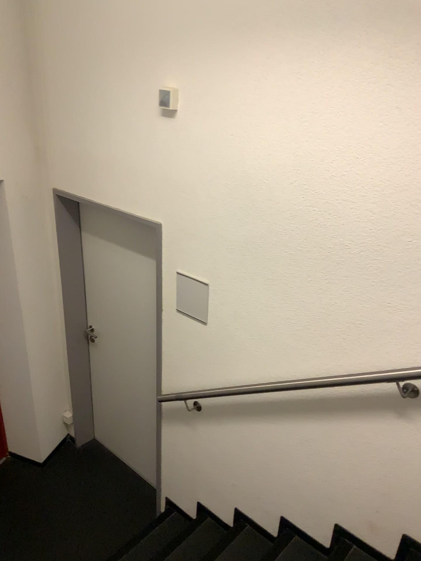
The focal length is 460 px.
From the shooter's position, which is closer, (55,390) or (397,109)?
(397,109)

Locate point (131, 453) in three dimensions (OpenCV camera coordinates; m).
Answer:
(-0.57, 1.30, 3.38)

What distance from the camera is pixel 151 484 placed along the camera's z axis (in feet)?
10.6

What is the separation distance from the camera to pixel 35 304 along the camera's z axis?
10.1ft

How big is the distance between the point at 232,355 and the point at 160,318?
648 millimetres

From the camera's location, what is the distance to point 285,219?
1.82 m

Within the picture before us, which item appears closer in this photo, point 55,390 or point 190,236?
point 190,236

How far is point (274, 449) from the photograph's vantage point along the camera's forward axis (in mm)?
2203

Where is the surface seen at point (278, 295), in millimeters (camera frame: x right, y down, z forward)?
(288, 90, 1942)

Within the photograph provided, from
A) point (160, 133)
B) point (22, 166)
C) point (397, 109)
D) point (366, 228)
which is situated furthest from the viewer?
point (22, 166)

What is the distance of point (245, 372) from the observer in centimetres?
219

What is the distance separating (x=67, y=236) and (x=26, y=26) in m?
1.24

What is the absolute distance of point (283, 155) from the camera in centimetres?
175

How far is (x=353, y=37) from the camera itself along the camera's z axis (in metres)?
1.47

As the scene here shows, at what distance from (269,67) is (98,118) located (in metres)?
1.07

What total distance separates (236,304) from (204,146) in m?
0.71

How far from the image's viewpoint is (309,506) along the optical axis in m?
2.14

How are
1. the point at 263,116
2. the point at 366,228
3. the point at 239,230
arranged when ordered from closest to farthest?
the point at 366,228, the point at 263,116, the point at 239,230

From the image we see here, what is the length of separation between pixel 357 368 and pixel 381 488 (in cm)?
51

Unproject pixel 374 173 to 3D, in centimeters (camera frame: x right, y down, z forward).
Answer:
(54, -33, 153)

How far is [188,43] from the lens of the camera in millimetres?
1895

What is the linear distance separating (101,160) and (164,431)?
5.30ft

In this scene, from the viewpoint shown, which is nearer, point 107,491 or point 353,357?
point 353,357
